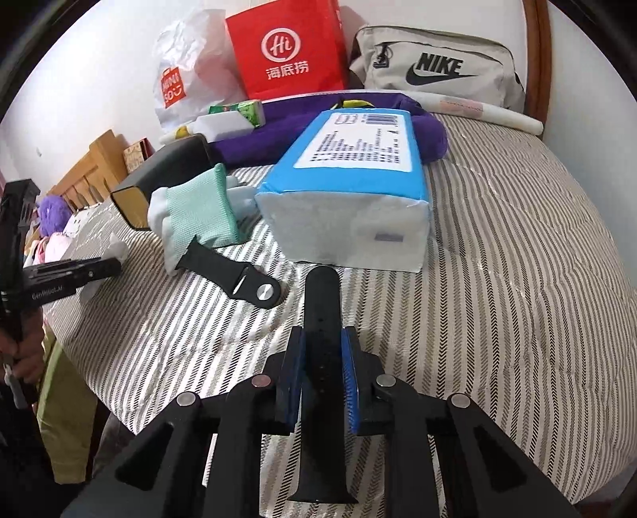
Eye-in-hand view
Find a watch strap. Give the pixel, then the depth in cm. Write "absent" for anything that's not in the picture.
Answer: (321, 319), 12.8 cm
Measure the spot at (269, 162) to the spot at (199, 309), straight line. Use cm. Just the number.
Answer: 19.5
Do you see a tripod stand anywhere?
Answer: No.
